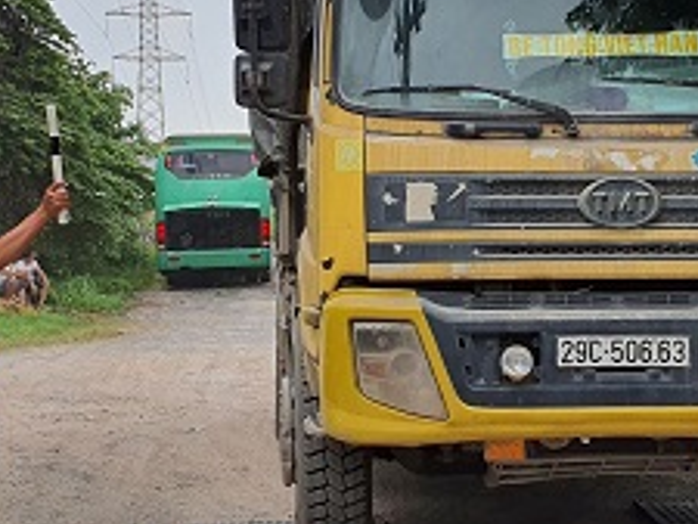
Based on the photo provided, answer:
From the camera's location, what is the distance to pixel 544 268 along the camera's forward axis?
19.1 ft

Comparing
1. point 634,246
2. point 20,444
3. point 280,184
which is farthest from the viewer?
point 20,444

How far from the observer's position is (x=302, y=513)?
6719 millimetres

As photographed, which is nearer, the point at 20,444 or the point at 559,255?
the point at 559,255

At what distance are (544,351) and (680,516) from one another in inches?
82.5

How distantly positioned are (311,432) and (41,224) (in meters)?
1.41

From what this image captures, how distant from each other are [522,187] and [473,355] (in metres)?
0.65

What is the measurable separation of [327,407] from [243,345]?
14.1m

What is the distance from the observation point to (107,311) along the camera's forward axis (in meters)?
25.7

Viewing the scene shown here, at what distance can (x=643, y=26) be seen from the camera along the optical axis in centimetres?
613

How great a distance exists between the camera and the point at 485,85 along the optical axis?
236 inches

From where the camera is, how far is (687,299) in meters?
5.88

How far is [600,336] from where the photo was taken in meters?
5.80

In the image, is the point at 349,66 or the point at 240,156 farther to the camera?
the point at 240,156

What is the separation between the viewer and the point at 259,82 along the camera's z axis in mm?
6249

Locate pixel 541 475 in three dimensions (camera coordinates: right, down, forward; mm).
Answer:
(768, 852, 6239)

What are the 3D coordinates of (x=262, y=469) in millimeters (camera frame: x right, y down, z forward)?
(-534, 1293, 9910)

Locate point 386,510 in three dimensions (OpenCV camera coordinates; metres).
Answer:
(0.20, 1.28, 8.17)

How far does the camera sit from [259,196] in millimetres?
30210

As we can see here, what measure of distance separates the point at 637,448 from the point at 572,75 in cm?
148

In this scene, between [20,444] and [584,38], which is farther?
[20,444]

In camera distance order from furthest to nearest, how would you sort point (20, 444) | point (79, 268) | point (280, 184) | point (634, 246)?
point (79, 268) > point (20, 444) > point (280, 184) > point (634, 246)

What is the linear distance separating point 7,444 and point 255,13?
19.6ft
